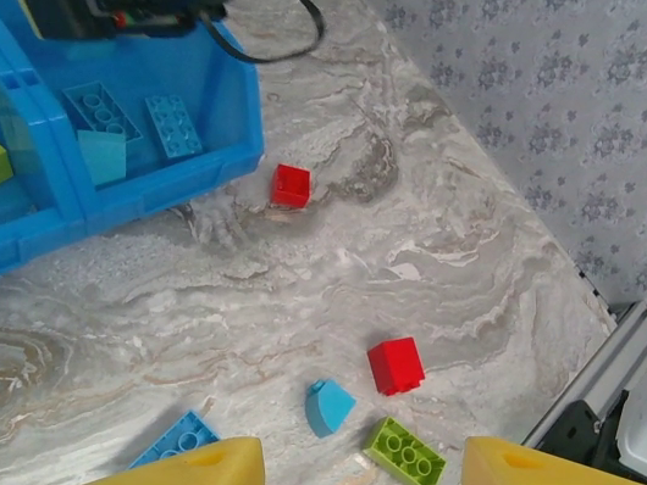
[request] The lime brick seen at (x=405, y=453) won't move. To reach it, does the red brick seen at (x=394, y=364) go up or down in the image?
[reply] Down
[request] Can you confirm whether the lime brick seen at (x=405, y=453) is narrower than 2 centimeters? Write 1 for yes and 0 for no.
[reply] 0
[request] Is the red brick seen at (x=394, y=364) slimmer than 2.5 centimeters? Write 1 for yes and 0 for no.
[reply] 0
